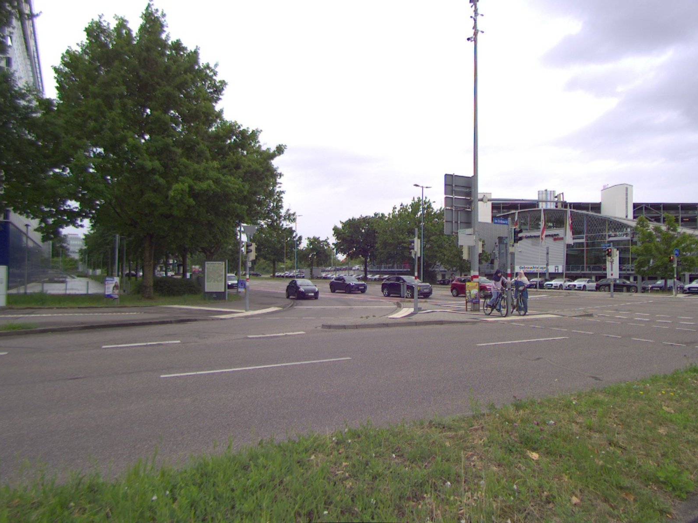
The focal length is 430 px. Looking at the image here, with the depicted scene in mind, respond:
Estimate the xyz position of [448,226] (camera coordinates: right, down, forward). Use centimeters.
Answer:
(481, -162, 2073)

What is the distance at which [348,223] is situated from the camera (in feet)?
235

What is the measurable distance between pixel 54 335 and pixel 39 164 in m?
14.0

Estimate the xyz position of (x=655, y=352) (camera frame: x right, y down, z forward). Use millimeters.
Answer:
(5801, 1651, 7997)

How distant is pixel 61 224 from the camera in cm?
2270

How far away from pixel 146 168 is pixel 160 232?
538 centimetres

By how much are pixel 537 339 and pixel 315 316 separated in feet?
24.9

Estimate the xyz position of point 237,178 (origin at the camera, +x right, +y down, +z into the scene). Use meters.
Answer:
(-5.98, -4.28, 23.32)

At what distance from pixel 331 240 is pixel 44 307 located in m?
59.4

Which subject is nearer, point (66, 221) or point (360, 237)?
point (66, 221)

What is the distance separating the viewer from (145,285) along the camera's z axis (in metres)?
25.5

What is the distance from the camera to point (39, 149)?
70.8 feet

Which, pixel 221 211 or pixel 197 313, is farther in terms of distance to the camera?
pixel 221 211

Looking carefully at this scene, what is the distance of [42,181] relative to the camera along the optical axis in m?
21.3

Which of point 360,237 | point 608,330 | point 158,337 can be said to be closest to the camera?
point 158,337

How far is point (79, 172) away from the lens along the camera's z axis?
19.1 metres

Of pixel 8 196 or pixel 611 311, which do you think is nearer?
pixel 611 311

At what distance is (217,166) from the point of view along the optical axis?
80.9ft

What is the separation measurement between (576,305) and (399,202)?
48249 mm

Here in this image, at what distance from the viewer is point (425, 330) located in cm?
1069

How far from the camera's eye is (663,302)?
69.6 feet

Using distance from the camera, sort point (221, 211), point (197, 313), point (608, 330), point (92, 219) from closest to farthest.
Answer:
point (608, 330) < point (197, 313) < point (92, 219) < point (221, 211)

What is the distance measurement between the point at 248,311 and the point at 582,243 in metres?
57.5
